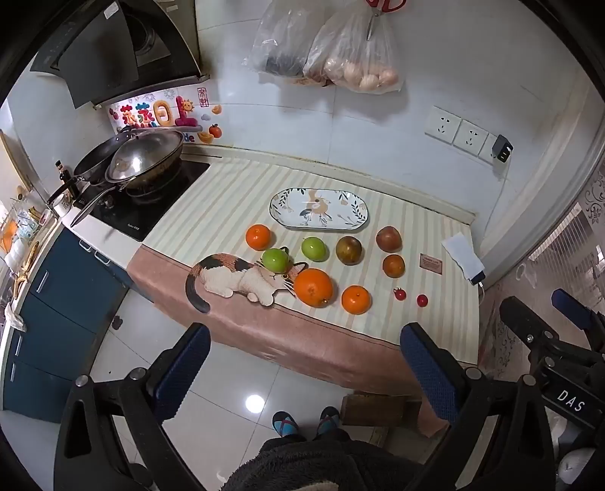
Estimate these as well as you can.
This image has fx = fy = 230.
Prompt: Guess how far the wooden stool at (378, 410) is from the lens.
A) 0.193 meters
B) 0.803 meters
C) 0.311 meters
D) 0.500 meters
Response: B)

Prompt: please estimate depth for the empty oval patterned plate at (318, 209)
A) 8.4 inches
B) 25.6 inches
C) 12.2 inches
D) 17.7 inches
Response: B)

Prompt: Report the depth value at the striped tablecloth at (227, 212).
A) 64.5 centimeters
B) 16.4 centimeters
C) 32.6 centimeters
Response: A)

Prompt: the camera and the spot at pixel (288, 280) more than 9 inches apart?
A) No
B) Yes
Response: B)

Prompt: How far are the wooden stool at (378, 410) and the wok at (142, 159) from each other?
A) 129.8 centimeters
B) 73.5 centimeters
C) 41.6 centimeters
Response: A)

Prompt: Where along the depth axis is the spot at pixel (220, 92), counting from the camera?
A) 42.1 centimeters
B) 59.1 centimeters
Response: B)

